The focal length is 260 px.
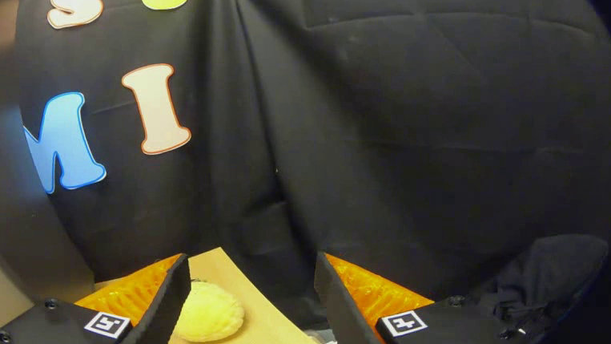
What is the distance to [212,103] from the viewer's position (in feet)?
2.35

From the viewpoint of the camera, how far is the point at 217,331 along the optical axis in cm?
41.3

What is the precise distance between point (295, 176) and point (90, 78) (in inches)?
26.43

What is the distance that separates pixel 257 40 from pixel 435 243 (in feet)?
2.86

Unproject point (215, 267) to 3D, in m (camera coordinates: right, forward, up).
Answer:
(-0.240, 0.650, -0.314)

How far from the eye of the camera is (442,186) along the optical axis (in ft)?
2.01

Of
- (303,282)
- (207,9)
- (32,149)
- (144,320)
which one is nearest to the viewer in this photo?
(144,320)

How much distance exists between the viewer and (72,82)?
418mm

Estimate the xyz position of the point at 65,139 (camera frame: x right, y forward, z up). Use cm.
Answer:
(-59.5, 42.6, 8.0)

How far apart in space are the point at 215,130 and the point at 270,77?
24.9 centimetres

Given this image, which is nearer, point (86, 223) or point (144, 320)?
point (144, 320)

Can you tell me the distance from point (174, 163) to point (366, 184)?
55.3 centimetres

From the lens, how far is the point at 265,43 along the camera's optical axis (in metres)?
0.68

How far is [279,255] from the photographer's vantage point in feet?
2.87

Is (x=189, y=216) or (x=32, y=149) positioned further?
(x=189, y=216)

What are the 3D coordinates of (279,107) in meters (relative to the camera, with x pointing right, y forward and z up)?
(-0.069, 0.703, 0.208)

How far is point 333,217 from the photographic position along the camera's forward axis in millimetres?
751

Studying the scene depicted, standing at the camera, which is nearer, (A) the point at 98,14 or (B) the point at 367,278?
(B) the point at 367,278

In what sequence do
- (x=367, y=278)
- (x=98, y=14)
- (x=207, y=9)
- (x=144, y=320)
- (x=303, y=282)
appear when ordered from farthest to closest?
(x=303, y=282) > (x=207, y=9) > (x=98, y=14) > (x=367, y=278) > (x=144, y=320)

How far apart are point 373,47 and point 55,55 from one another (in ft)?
2.83

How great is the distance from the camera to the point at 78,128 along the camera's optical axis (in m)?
0.45

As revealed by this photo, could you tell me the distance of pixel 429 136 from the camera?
0.59 meters

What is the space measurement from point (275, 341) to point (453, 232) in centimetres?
55.8
